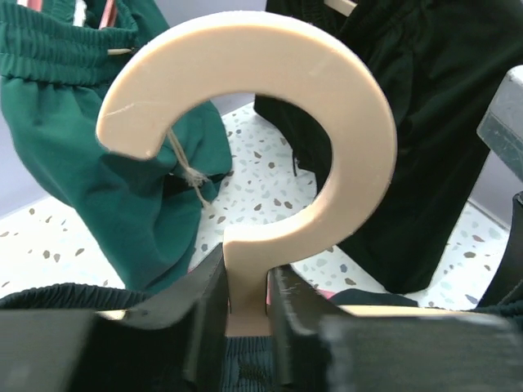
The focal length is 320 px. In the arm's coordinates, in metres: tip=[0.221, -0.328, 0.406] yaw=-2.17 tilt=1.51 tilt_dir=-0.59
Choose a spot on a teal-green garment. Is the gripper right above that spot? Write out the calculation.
Teal-green garment: pixel (59, 71)
Going straight down, the gripper lands at: (249, 251)
Gap right in the picture ≈ -0.148 m
Gap up in the picture ≈ 0.152 m
Picture right, in the arm's axes = (cos(yaw), sin(yaw)) = (cos(-2.17), sin(-2.17)) = (-0.564, -0.826)
Picture up, in the arm's axes = (-sin(yaw), cos(yaw)) = (0.826, -0.564)
Move = gap right * picture right + gap up * picture up = -0.148 * (-0.564, -0.826) + 0.152 * (0.826, -0.564) = (0.209, 0.037) m
Goal = tip + move = (0.221, -0.328) + (0.209, 0.037) = (0.430, -0.291) m
Length of the move = sqrt(0.209^2 + 0.037^2) = 0.212 m
Lined up (within 0.02 m)? 0.212 >= 0.02, so no
